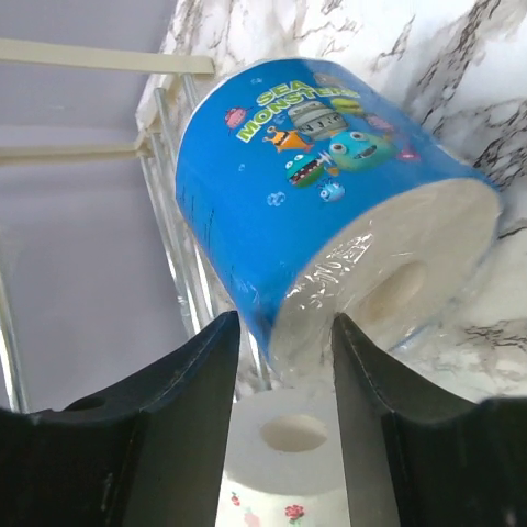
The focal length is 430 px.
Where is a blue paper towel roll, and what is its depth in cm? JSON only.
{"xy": [323, 205], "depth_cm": 13.4}
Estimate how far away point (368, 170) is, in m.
0.135
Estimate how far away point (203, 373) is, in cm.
9.6
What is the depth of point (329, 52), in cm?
25.8
